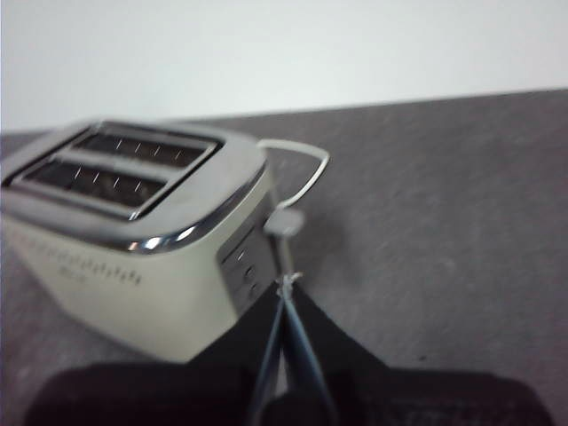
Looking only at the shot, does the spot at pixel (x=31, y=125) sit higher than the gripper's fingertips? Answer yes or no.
yes
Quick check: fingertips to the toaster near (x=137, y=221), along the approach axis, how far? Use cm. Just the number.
13
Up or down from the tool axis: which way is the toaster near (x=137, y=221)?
down
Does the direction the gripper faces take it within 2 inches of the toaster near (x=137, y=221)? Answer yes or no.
no
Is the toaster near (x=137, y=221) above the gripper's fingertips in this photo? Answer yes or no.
yes
